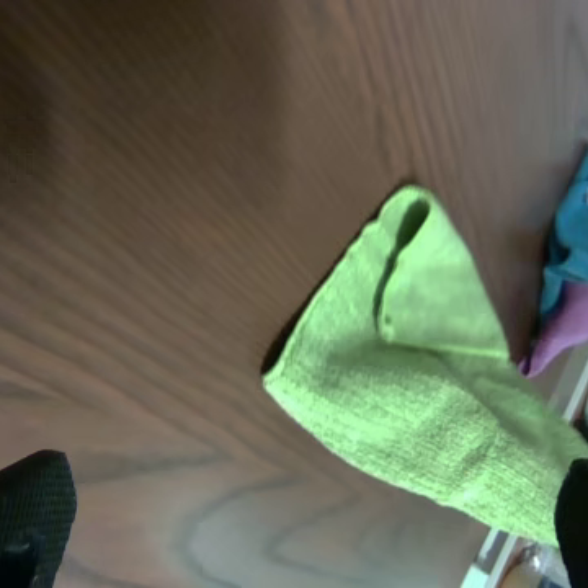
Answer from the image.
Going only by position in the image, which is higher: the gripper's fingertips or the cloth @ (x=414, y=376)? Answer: the cloth @ (x=414, y=376)
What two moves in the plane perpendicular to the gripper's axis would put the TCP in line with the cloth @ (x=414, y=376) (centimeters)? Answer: right 6.3 cm and down 11.6 cm
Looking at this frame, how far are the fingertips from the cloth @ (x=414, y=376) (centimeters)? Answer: 24.0 cm
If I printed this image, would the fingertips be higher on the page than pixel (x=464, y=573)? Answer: yes
